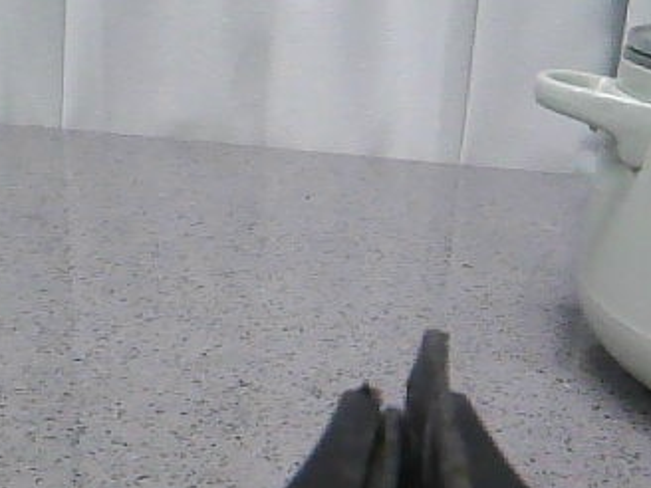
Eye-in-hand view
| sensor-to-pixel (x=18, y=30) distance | 773 millimeters |
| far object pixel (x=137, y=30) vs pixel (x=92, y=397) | Pixel (x=137, y=30) |
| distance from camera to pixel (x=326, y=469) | 101 millimeters |
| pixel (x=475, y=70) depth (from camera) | 758 millimeters |
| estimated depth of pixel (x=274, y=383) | 381 millimeters |
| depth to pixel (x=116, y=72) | 780 millimeters |
